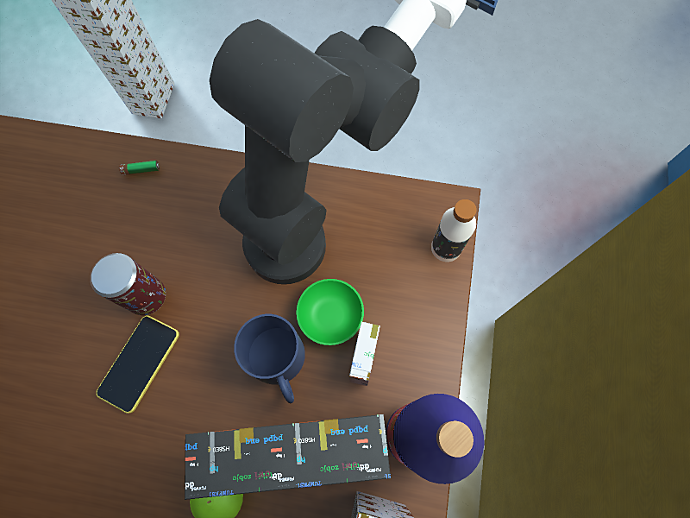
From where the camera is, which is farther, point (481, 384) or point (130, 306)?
point (481, 384)

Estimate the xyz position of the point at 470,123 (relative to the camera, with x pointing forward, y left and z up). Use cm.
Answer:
(197.5, -51.1, 55.3)

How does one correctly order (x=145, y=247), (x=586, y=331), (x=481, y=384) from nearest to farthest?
(x=145, y=247)
(x=586, y=331)
(x=481, y=384)

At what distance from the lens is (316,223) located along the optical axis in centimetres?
69.6

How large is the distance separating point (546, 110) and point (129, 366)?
73.20 inches

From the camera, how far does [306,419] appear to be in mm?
732

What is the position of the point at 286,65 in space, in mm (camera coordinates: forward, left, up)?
(471, 56, 188)

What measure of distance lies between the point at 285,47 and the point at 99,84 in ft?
6.40

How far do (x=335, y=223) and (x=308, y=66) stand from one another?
0.39 m

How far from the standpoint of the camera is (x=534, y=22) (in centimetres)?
213.9

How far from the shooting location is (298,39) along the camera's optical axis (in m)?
2.13

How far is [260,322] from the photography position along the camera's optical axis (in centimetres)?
71.8

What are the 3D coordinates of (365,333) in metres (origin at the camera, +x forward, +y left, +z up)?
(0.687, -0.029, -0.106)

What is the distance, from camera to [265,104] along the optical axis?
1.563ft

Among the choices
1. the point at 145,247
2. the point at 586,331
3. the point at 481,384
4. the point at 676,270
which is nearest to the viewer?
the point at 676,270

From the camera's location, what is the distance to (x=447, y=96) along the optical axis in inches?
79.53

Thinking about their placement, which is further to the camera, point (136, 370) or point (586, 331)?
point (586, 331)

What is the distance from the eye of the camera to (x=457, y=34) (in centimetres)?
212.5

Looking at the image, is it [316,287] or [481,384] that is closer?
[316,287]

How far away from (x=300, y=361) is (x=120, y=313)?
31.5cm

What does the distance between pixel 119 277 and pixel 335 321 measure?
32.6cm

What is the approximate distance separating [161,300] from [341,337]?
0.30 m

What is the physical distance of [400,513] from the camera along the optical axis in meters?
0.60
